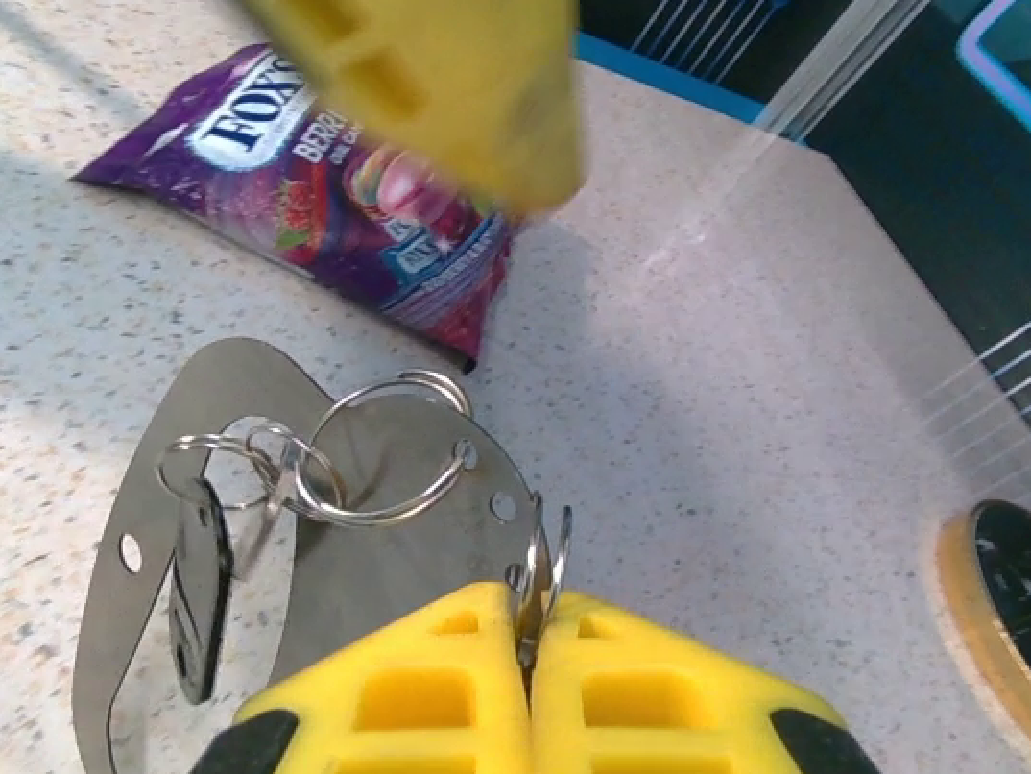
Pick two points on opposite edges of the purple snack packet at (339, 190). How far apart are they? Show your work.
Real size ≈ 16.1 cm
Endpoints: (160, 108), (505, 267)
Size in pixels = √((505 - 160)² + (267 - 108)²) = 380 px
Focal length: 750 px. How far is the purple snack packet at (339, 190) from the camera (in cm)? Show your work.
Distance from the camera = focal length · real size / size in pixels = 750 · 16.1 / 380 = 31.8 cm
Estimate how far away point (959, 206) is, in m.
0.656
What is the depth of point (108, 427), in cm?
22.6
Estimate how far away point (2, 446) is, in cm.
20.8
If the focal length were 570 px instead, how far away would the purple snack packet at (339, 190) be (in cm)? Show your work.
Distance from the camera = focal length · real size / size in pixels = 570 · 16.1 / 380 = 24.1 cm
